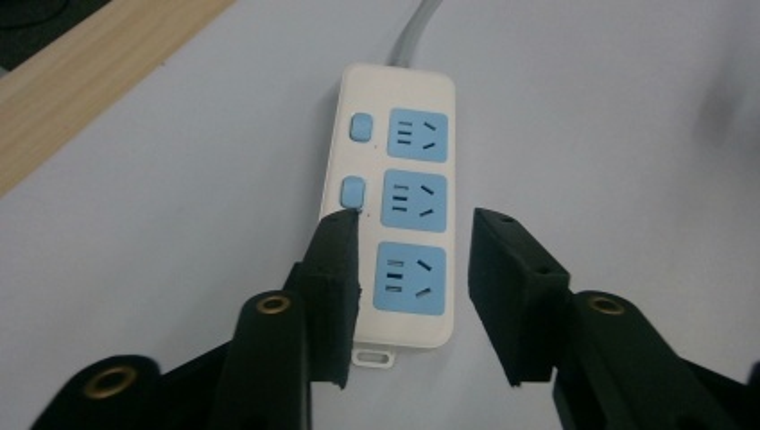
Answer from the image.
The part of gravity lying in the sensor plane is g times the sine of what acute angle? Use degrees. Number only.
23
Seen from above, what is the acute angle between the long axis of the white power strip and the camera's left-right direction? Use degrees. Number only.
86
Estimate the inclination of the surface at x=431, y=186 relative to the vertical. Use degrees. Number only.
89
